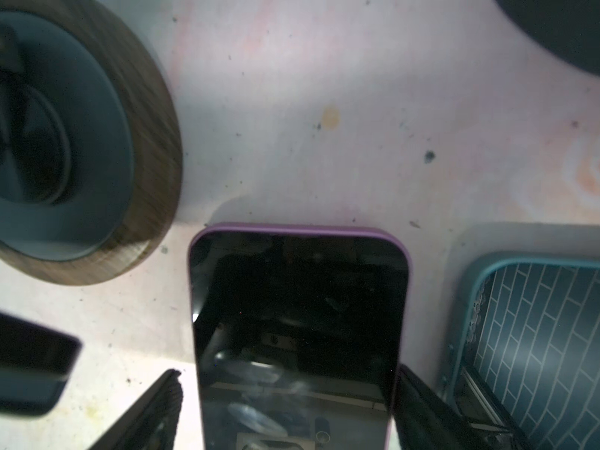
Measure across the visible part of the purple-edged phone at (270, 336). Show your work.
Real span ≈ 6.9 cm
Opposite edges: (194, 336), (399, 336)
Span in pixels = 399 - 194 = 205 px
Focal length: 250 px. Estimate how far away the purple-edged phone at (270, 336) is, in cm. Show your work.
Depth = focal length × real span / span in pixels = 250 × 6.9 / 205 = 8.4 cm
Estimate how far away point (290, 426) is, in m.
0.094
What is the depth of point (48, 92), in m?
0.076
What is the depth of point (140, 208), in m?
0.084
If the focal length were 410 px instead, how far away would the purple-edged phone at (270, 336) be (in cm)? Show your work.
Depth = focal length × real span / span in pixels = 410 × 6.9 / 205 = 13.8 cm
